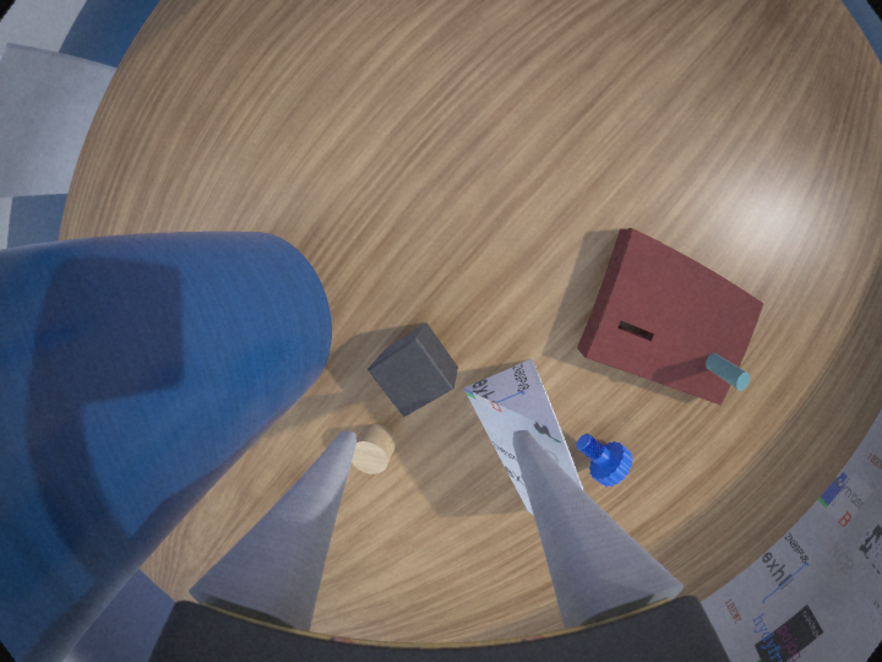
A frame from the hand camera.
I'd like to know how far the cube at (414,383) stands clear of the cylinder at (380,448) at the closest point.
3.4 cm
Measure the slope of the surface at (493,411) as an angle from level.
61°
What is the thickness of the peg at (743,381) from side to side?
1.1 cm
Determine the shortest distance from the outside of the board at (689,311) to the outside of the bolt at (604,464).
4.5 cm
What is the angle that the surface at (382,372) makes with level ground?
0°
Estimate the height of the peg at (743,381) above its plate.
3.2 cm
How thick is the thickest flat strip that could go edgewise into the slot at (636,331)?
0.5 cm
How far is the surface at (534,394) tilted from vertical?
0°
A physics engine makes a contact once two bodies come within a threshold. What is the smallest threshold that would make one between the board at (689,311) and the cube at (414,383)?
7.1 cm
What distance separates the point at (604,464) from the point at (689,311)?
10.5 cm
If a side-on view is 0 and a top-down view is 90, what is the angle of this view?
73°
